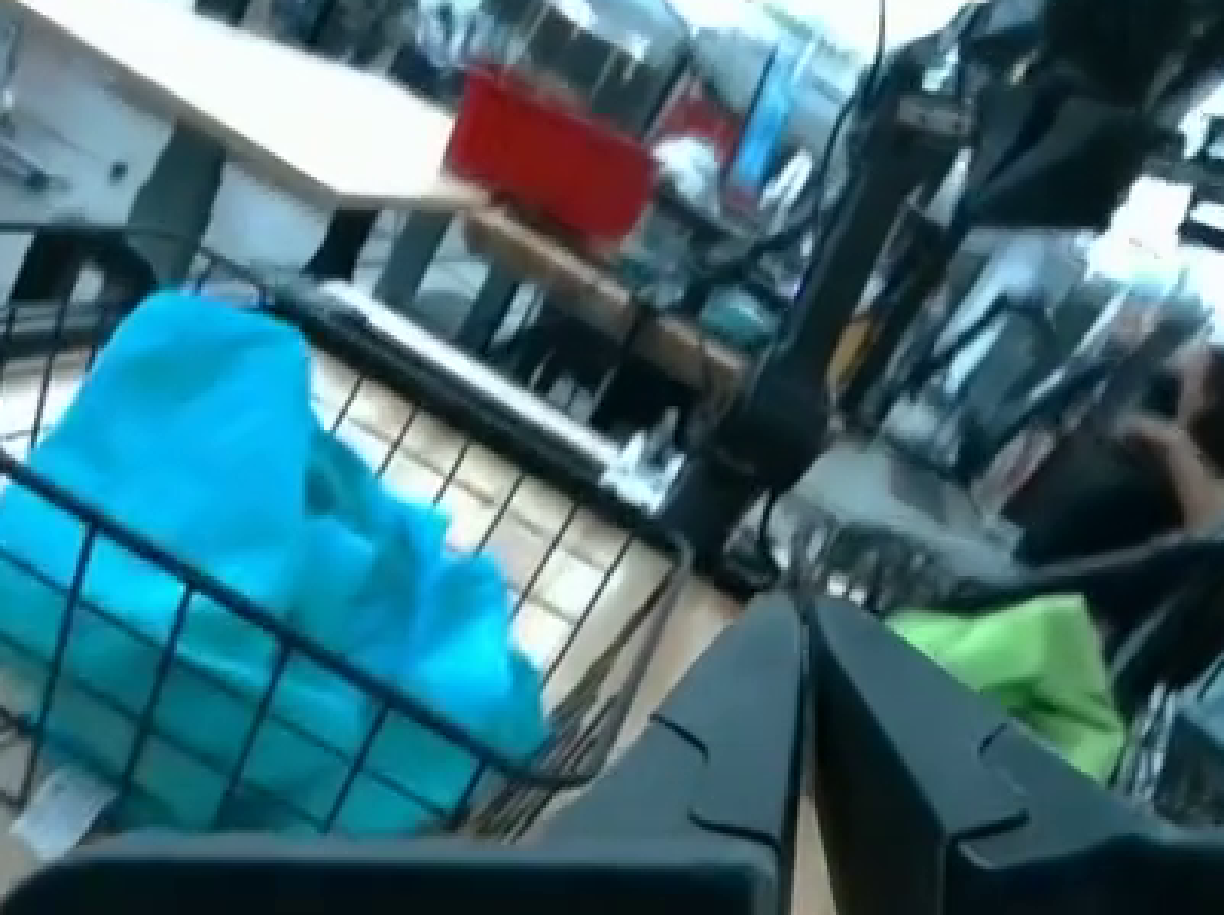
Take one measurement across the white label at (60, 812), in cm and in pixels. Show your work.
True span ≈ 2.6 cm
Endpoints: (34, 849), (87, 778)
Apparent span = √((87 - 34)² + (849 - 778)²) = 89 px
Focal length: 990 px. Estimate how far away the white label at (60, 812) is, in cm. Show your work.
Depth = focal length · true span / apparent span = 990 · 2.6 / 89 = 28.9 cm
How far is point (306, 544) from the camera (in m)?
0.334
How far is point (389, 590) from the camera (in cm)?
36.7
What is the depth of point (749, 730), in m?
0.073
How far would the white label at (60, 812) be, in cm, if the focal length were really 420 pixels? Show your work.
Depth = focal length · true span / apparent span = 420 · 2.6 / 89 = 12.3 cm
